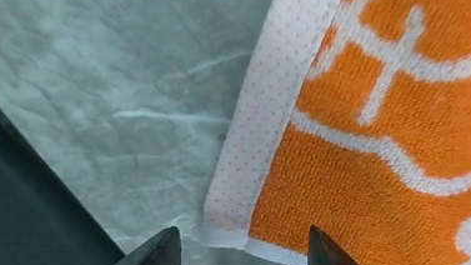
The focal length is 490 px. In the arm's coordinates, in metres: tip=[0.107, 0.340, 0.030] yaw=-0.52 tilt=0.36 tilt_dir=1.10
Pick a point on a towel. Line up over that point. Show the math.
Towel: pixel (442, 110)
Spot straight below the gripper: (245, 209)
Error right in the picture ~ 0.059 m
Error up in the picture ~ 0.036 m
Picture right, in the arm's axes = (cos(yaw), sin(yaw)) = (cos(-0.52), sin(-0.52)) = (0.868, -0.497)
Picture up, in the arm's axes = (-sin(yaw), cos(yaw)) = (0.497, 0.868)
Move = error right * picture right + error up * picture up = 0.059 * (0.868, -0.497) + 0.036 * (0.497, 0.868) = (0.069, 0.002) m
New position = tip + move = (0.107, 0.340) + (0.069, 0.002) = (0.176, 0.342) m
Length of the move = sqrt(0.069**2 + 0.002**2) = 0.069 m
Lined up to begin with (within 0.02 m)? 0.069 >= 0.02, so no
